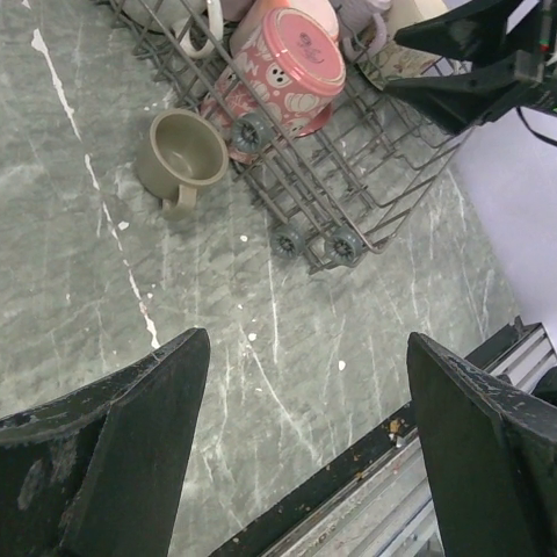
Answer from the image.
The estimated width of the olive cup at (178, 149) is 77 millimetres.
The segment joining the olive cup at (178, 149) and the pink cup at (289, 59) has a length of 122 millimetres.
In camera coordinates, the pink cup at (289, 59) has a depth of 351 millimetres.
